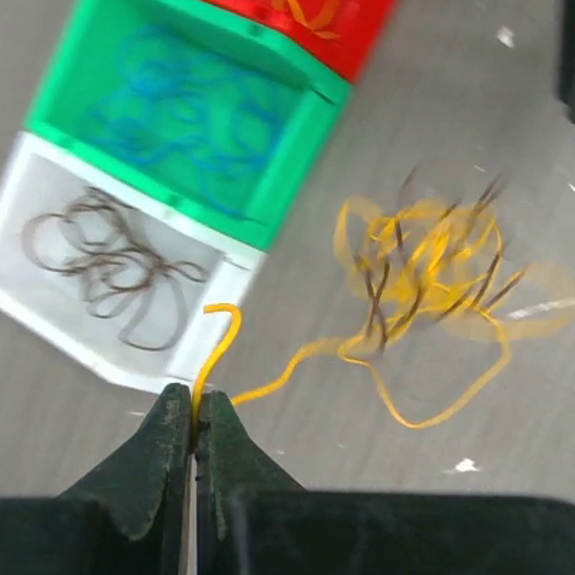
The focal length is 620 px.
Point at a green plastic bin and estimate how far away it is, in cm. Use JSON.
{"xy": [185, 97], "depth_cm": 46.0}
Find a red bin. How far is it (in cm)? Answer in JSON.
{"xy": [328, 10], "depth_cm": 40.6}
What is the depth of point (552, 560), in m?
0.03
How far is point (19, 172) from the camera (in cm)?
42.9
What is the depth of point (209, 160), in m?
0.46
